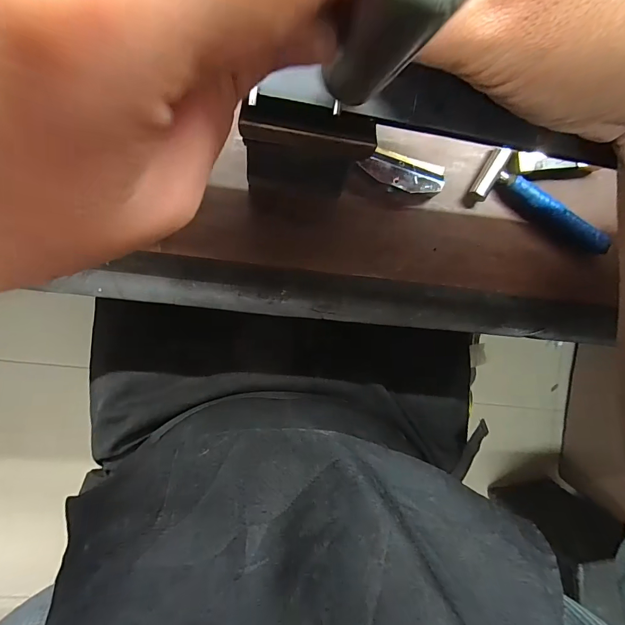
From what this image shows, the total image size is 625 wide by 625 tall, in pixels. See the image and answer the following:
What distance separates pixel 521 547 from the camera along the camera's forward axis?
0.679ft

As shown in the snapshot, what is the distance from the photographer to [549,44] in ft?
0.376

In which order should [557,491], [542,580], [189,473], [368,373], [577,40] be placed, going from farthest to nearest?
[557,491] → [368,373] → [189,473] → [542,580] → [577,40]

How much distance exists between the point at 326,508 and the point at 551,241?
238 mm

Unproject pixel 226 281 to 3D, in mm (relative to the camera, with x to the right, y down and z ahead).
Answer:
(-64, -23, 282)

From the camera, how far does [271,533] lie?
21.7 centimetres

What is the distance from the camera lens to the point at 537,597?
0.183 meters

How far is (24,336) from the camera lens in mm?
1151

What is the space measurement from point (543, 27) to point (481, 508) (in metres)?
0.234

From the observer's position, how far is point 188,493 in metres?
0.245

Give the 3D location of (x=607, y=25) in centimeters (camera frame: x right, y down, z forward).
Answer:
(8.4, -8.1, 10.7)

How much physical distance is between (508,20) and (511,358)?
1.184 meters

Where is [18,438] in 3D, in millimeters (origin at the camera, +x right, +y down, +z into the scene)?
(-904, 386, 1162)

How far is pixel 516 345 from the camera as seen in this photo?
1132 millimetres

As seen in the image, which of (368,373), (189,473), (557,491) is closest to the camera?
(189,473)

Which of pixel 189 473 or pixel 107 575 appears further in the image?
pixel 189 473

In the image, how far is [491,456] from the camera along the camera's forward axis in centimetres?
119.5

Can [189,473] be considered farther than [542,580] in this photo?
Yes

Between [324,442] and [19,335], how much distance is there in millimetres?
1274

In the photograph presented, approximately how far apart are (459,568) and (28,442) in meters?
1.404

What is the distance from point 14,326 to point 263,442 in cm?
123.5

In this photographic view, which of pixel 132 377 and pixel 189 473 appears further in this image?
pixel 132 377

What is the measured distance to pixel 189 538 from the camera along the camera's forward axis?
224 millimetres
